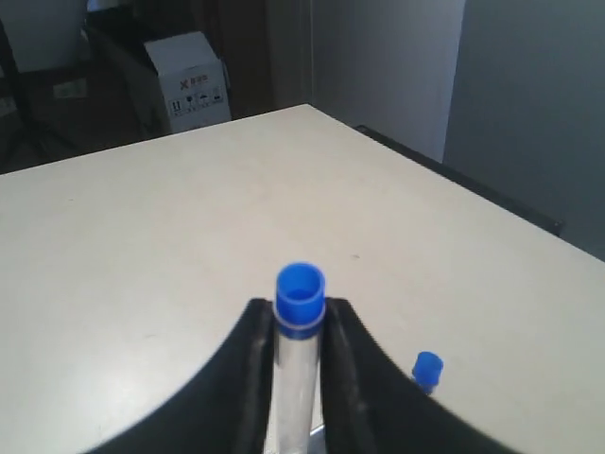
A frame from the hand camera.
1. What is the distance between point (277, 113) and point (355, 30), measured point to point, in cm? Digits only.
54.1
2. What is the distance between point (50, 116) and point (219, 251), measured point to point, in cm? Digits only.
137.7
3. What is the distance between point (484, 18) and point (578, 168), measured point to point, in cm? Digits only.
31.5
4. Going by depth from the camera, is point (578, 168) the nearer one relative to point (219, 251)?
No.
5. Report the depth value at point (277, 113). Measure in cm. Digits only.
81.4
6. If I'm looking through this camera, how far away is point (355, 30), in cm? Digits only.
122.6
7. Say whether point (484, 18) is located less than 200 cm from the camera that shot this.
Yes.
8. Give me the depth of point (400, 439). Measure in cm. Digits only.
6.2
